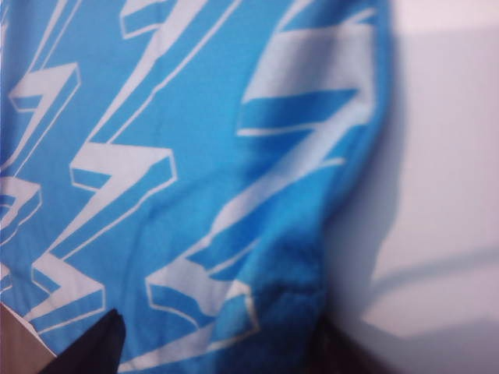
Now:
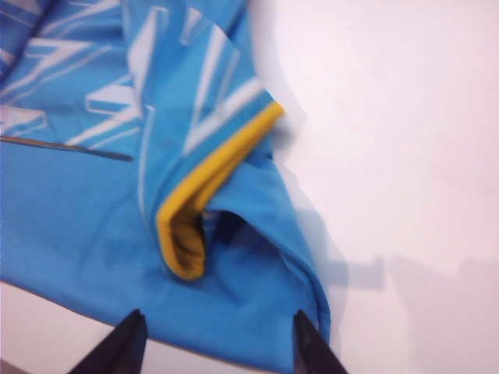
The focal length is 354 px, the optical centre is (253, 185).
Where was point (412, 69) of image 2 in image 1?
out of view
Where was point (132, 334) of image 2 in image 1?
on the gripper
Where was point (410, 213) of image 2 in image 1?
out of view
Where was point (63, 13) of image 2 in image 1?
out of view
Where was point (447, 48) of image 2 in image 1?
out of view
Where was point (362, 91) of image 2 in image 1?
out of view
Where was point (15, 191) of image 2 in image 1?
out of view
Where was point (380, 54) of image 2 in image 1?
out of view
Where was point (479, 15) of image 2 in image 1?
out of view
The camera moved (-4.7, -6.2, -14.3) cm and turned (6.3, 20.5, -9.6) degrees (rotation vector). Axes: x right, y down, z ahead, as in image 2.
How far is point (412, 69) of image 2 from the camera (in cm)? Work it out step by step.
In image 1: out of view, so can't triangulate
Estimated depth: about 23.7 cm
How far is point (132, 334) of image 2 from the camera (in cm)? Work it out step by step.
In image 1: it moves with the camera, so can't triangulate
Estimated depth: about 8.6 cm
